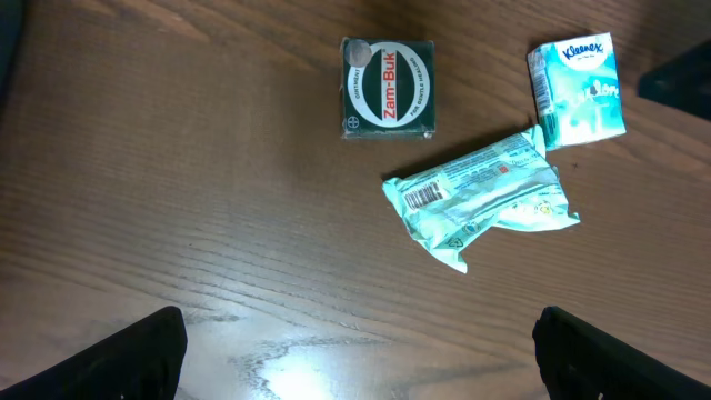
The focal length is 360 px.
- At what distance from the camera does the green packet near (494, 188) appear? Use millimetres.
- ~240 mm
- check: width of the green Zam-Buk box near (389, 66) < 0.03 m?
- nope
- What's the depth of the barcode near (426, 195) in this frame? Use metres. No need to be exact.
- ~0.24 m
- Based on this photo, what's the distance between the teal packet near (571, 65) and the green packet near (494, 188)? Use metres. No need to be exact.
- ~0.11 m
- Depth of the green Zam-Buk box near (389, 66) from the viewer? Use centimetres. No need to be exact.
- ~24 cm
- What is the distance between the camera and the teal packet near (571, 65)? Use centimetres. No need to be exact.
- ~26 cm
